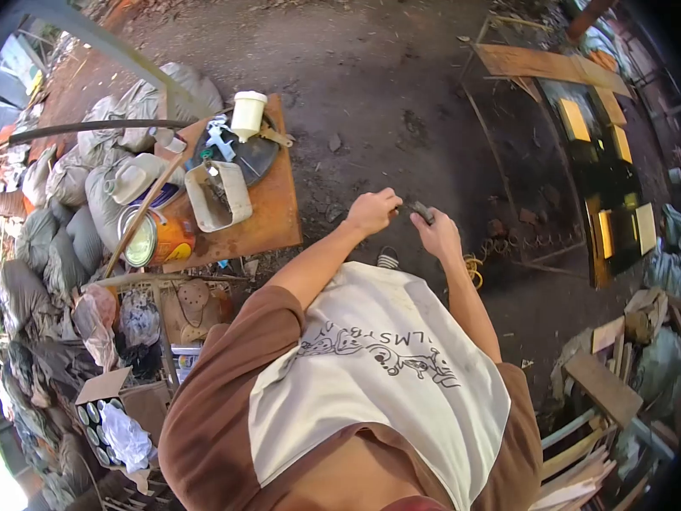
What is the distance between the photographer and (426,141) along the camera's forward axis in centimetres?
148.5

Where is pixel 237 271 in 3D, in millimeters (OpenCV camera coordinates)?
(-638, 93, 1527)

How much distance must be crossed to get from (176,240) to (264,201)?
0.292 meters

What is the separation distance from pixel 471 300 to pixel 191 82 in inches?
85.51

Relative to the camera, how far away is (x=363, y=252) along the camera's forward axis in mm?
1452

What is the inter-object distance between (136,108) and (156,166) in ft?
5.168

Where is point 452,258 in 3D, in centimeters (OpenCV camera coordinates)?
(20.6, 0.4, 45.0)

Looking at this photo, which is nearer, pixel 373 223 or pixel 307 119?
pixel 373 223

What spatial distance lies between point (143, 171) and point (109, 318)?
1.505 ft

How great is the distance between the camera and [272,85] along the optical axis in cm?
155.6

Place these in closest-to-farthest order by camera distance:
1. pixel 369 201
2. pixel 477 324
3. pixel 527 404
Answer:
pixel 527 404 → pixel 477 324 → pixel 369 201

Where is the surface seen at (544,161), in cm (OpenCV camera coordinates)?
(150.8, -69.8, 139.1)

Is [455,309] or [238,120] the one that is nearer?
[455,309]

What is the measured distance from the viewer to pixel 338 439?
0.560ft

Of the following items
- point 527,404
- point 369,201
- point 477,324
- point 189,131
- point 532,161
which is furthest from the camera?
point 532,161

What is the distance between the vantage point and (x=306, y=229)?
153.5 cm

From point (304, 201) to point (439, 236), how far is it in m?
1.181

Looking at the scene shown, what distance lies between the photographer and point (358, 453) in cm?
17.2

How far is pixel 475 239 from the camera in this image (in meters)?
1.429

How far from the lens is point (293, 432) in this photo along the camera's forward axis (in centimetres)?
17.7

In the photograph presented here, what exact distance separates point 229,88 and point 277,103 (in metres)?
1.455

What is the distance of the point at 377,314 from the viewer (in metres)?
0.385

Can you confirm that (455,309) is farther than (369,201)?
No
